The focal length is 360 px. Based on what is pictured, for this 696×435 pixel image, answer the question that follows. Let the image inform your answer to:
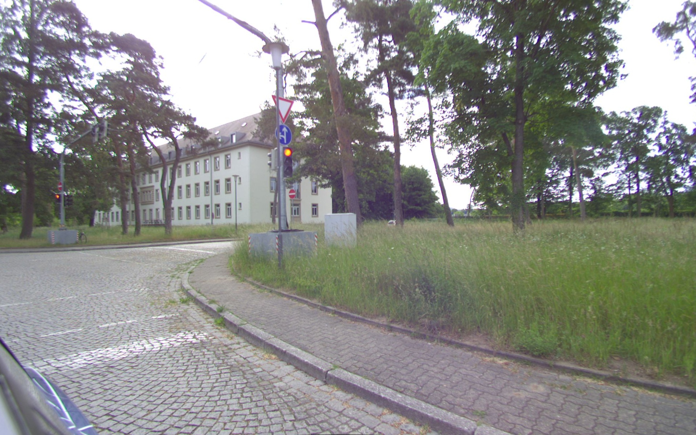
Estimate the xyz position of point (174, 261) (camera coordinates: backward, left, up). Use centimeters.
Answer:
(-1534, 715, -187)

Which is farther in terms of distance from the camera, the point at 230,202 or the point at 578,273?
the point at 230,202

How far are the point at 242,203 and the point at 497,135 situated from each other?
128ft

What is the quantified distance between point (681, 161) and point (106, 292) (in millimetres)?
104719

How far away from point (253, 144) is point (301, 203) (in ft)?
39.4

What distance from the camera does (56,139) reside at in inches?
1102

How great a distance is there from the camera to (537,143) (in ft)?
59.5

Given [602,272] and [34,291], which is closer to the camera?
[602,272]

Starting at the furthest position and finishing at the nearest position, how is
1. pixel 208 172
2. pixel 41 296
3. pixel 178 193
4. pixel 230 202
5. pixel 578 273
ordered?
pixel 178 193 > pixel 208 172 > pixel 230 202 > pixel 41 296 > pixel 578 273

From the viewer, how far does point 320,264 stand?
786 centimetres

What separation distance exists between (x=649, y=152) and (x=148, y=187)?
105 metres

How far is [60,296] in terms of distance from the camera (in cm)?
756

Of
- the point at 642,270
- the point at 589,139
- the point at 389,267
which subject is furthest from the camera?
the point at 589,139

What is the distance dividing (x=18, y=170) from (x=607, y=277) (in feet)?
112

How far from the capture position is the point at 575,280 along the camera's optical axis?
454 centimetres

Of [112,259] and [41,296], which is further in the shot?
[112,259]

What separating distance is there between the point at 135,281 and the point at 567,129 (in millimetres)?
17572

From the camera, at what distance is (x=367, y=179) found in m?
28.4

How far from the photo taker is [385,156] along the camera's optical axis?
51.6 ft

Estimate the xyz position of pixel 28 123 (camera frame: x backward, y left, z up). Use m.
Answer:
(-26.34, 22.85, 6.58)

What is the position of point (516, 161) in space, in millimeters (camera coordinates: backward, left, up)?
(-17678, -8479, 2593)

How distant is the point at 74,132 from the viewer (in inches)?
974

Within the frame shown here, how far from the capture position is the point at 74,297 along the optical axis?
24.6 feet
